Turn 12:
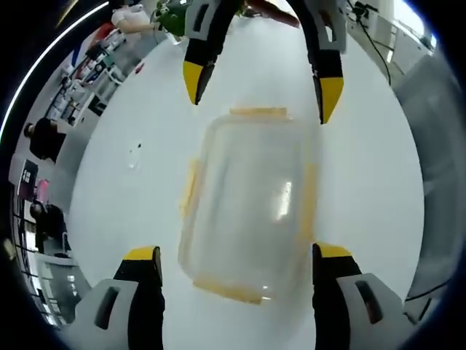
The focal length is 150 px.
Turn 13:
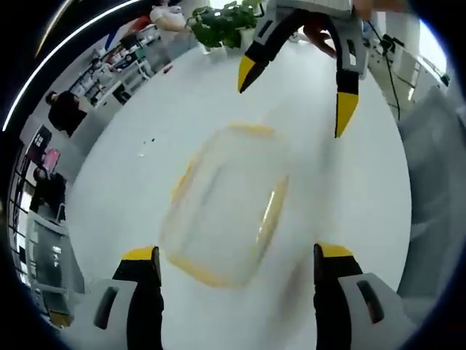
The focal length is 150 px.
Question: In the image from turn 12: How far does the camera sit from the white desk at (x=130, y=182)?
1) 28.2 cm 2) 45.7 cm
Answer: 1

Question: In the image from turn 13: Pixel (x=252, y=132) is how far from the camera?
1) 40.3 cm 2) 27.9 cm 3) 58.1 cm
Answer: 2

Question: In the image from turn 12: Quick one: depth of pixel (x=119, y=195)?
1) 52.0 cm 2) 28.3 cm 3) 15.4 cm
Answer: 2

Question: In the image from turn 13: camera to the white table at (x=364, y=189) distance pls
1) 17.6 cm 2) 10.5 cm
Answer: 1

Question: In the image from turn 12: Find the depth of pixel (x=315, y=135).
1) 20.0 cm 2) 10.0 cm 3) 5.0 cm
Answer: 1

